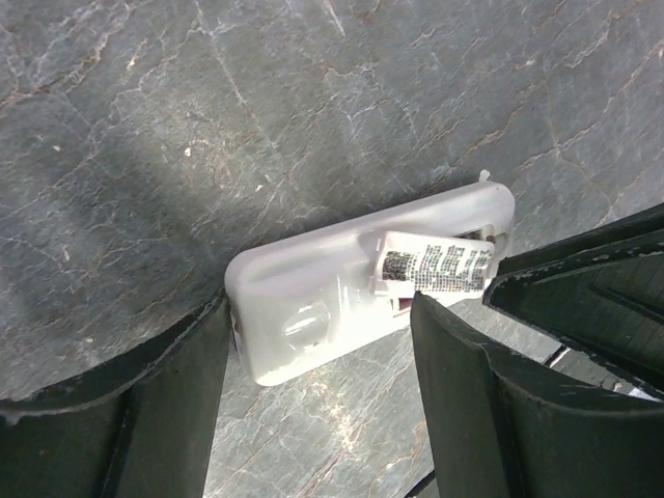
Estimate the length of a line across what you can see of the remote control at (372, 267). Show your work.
Actual size ≈ 4.6 cm
Endpoints: (356, 218), (394, 331)
Apparent size = √((394 - 356)² + (331 - 218)²) = 119 px
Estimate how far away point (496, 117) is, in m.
0.20
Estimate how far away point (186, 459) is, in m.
0.10
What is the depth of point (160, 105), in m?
0.13
